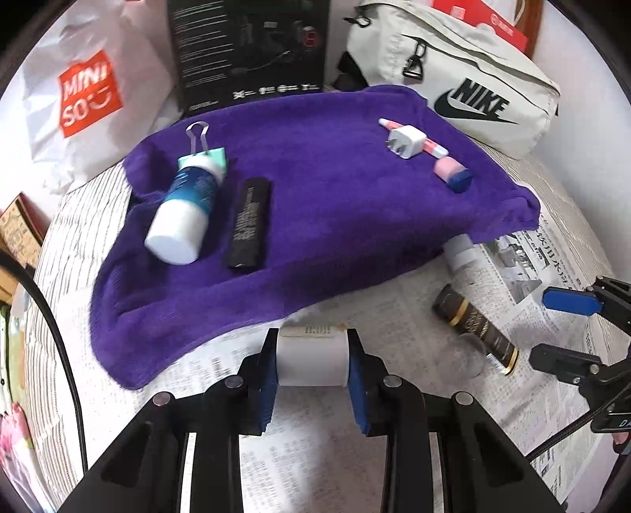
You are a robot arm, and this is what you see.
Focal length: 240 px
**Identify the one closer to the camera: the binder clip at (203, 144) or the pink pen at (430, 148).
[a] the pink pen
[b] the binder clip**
b

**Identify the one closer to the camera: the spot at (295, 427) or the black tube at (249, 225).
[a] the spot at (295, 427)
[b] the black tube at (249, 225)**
a

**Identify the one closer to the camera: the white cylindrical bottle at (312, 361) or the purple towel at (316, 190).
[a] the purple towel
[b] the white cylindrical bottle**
b

